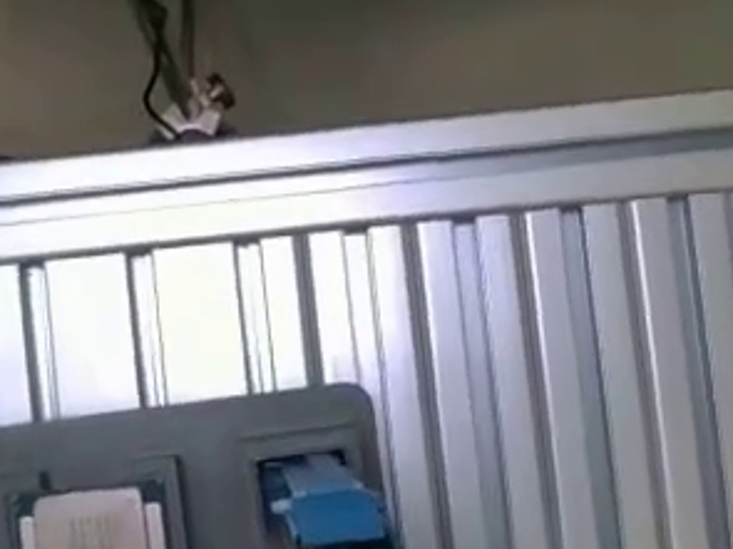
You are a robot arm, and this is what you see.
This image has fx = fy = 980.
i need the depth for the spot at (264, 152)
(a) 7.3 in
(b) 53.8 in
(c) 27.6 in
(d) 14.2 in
(d)
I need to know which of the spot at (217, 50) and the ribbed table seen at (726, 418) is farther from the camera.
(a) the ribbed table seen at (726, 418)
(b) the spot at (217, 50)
(b)
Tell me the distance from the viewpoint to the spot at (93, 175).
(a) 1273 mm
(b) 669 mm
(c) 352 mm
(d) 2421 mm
(c)
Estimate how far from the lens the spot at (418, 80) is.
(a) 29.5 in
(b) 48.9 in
(b)
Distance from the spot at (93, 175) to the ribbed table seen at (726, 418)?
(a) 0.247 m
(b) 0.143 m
(a)
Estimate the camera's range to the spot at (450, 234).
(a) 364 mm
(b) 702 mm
(a)
